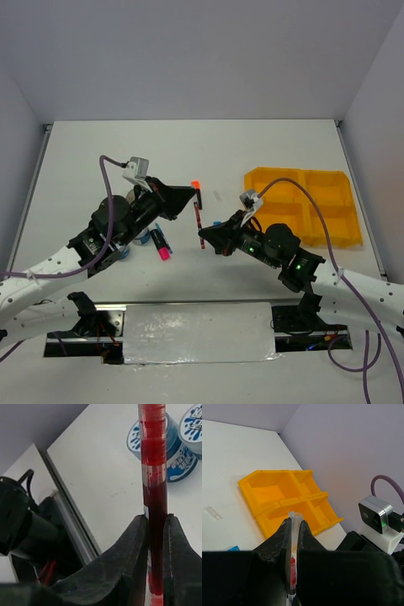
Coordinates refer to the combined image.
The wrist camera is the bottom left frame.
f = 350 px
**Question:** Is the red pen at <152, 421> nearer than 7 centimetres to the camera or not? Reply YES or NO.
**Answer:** NO

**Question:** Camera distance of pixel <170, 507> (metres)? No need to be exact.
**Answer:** 0.42 metres

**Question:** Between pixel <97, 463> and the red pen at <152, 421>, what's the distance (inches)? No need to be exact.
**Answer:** 18 inches

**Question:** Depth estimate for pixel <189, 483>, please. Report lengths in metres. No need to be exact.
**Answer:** 0.42 metres

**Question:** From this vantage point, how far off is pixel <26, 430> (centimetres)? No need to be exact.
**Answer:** 73 centimetres

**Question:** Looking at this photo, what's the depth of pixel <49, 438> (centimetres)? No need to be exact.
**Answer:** 76 centimetres

